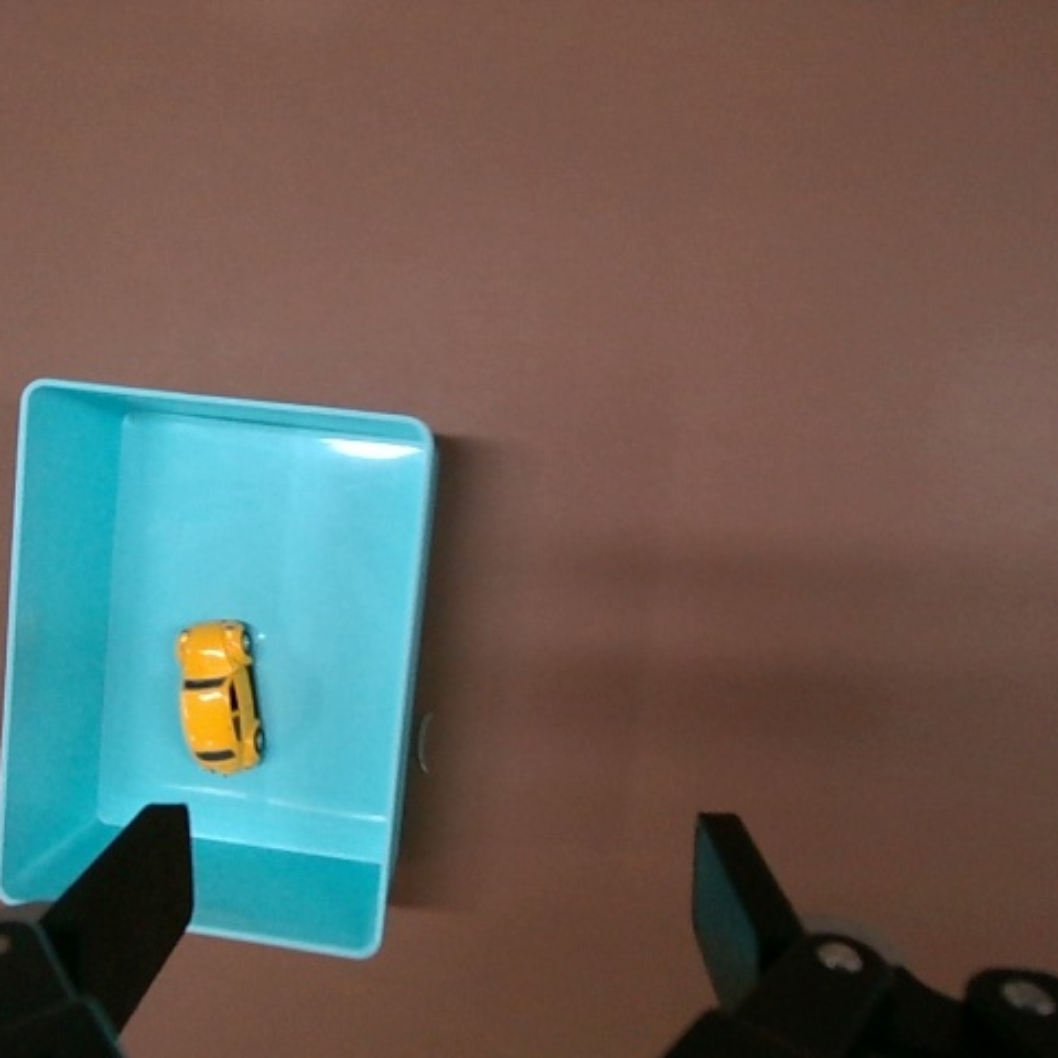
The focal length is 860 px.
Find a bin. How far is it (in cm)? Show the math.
Position in the image: (62, 640)
Edges: (8, 652), (414, 687)
Size in pixels = sqrt((414 - 8)**2 + (687 - 652)**2) = 408 px
Physical size ~ 25.0 cm
Depth = focal length * physical size / size in pixels = 860 * 25.0 / 408 = 52.7 cm
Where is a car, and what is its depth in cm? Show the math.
Position in the image: (217, 695)
Edges: (208, 622), (226, 775)
Size in pixels = sqrt((226 - 208)**2 + (775 - 622)**2) = 154 px
Physical size ~ 10.6 cm
Depth = focal length * physical size / size in pixels = 860 * 10.6 / 154 = 59.2 cm
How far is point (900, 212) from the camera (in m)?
0.549
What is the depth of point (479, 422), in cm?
57.8
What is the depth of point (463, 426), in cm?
57.8
